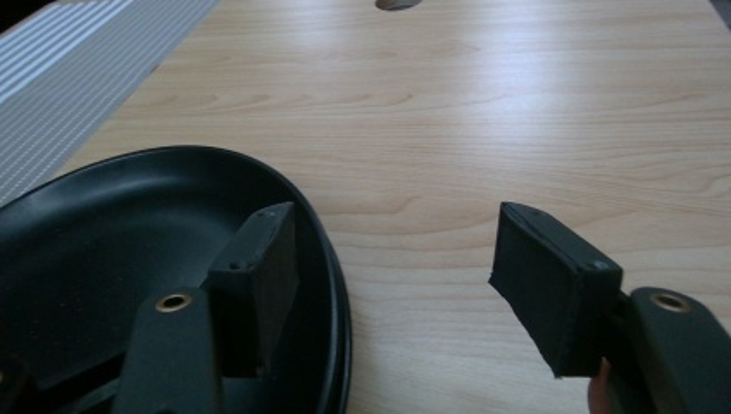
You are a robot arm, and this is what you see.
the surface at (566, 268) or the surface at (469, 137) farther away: surface at (469, 137)
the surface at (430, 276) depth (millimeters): 184
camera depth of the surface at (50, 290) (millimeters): 194
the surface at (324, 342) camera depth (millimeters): 142
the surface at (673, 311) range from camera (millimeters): 63
